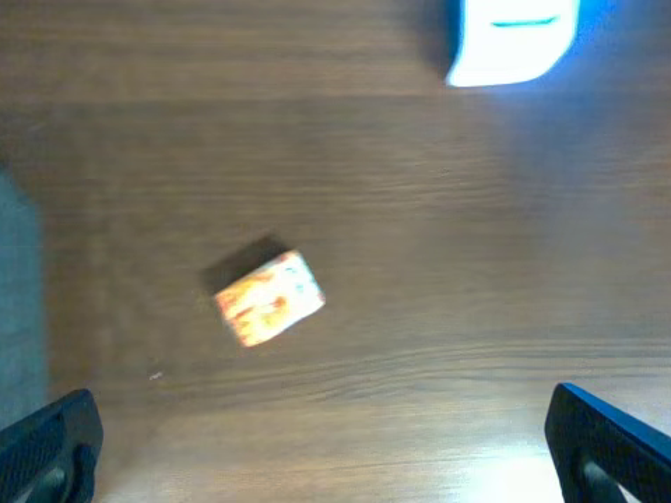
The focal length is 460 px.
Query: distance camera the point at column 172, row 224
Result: 39.7 cm
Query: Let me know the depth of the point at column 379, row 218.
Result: 41.6 cm
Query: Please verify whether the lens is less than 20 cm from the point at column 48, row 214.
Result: nope
